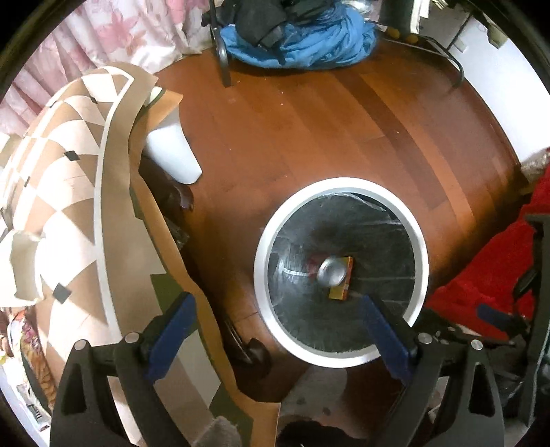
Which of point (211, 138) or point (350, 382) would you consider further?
point (211, 138)

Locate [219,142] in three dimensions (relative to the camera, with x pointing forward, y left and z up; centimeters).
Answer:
(56.6, 16.7, 26.4)

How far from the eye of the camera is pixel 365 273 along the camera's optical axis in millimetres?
408

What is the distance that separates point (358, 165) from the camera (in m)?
0.559

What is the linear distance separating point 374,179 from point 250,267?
16.77 inches

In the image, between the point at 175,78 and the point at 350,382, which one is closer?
the point at 350,382

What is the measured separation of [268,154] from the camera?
0.559 meters

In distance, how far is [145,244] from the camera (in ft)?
0.610

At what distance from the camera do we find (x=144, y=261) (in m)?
0.161

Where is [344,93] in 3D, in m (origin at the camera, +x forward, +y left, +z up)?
(0.608, -0.246, 0.498)

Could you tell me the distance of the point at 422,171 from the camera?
1.842 ft

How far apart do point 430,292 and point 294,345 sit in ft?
1.733

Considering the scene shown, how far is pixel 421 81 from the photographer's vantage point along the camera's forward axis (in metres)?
0.654

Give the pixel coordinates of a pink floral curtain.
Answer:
(102,37)

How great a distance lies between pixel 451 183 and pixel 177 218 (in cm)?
90.6

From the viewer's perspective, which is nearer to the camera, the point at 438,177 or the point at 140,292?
the point at 140,292

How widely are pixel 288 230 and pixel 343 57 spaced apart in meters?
0.710

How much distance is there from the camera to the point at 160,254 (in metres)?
0.225
